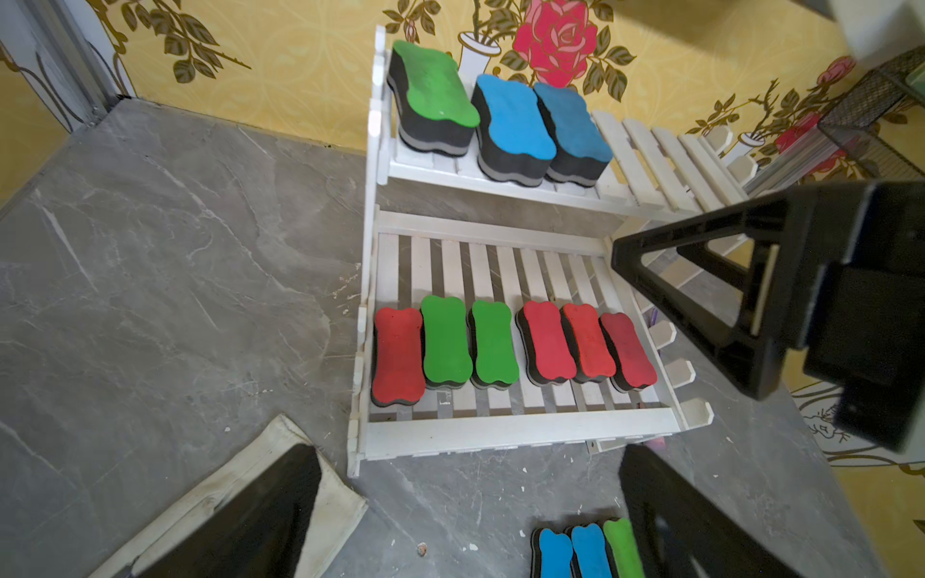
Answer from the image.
Query: Is the red eraser at (400, 384) to the gripper's left or to its right?
Result: Left.
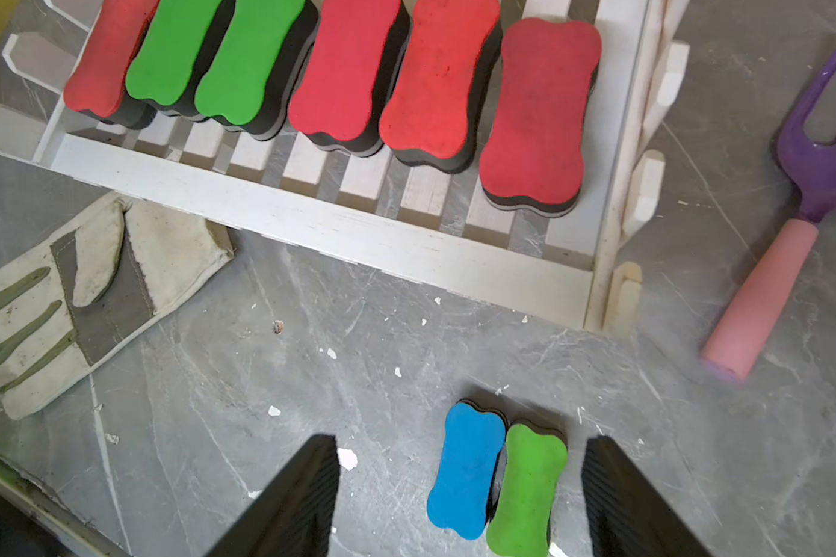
Query: Is the end red eraser at (551, 54) to the gripper's left or to its right?
Result: Right.
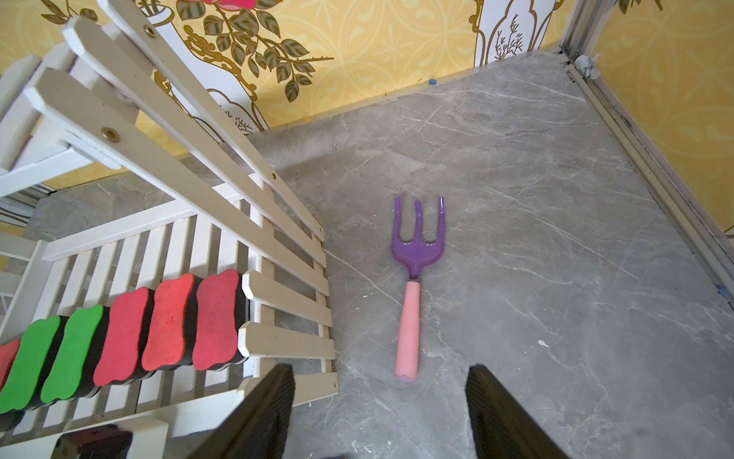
Query: Is the purple garden fork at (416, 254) to the gripper's left or to its right?
Result: Right.
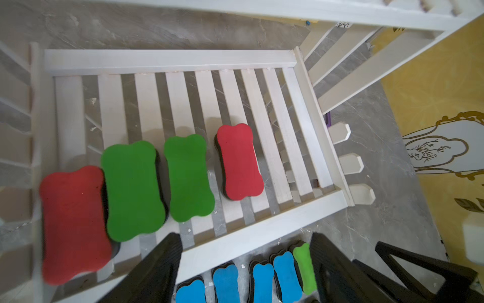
Query: Is the green end eraser at (192, 201) to the gripper's left or to its right?
Result: Left.
